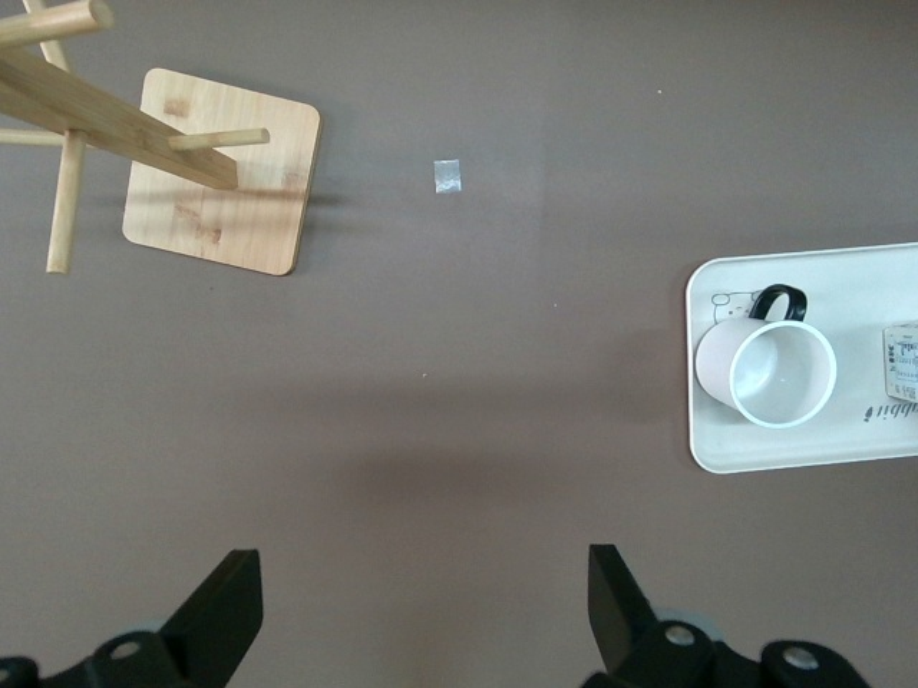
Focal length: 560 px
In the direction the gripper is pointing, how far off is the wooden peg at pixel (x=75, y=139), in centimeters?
Approx. 13.1 centimeters

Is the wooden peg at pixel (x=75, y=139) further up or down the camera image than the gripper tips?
Up

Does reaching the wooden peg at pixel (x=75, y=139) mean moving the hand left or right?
Left

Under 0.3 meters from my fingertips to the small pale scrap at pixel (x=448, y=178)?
No

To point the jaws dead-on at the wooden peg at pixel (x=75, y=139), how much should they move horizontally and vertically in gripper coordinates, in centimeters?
18.8 centimeters left, 15.9 centimeters up

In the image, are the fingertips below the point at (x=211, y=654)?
No

